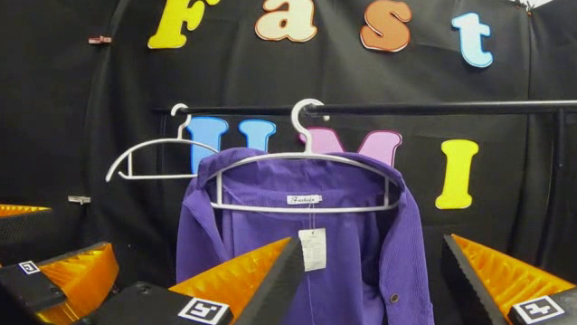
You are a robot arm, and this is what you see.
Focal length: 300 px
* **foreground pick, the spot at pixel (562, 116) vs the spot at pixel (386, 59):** The spot at pixel (562, 116)
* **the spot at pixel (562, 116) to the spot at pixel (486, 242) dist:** 99.1 cm
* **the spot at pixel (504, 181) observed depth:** 94.2 cm
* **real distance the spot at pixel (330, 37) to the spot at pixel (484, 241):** 111.6 cm
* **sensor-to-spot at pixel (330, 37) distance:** 95.0 cm
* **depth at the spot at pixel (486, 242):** 96.2 cm
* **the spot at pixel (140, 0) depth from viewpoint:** 94.0 cm
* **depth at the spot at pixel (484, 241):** 96.2 cm
